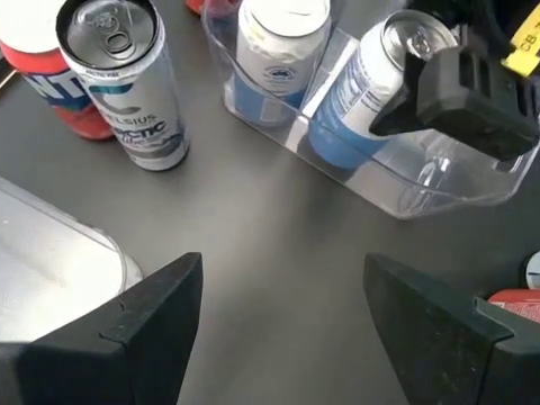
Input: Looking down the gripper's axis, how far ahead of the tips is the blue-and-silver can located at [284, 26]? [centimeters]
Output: 16.8
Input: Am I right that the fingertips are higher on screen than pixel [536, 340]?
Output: yes
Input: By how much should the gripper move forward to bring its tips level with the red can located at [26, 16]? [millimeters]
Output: 158
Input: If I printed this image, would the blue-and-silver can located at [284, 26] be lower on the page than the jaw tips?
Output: no
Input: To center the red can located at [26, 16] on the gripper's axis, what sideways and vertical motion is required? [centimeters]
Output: left 15.6 / up 9.0
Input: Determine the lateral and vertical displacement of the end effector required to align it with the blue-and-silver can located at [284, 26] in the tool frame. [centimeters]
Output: right 0.8 / up 8.5
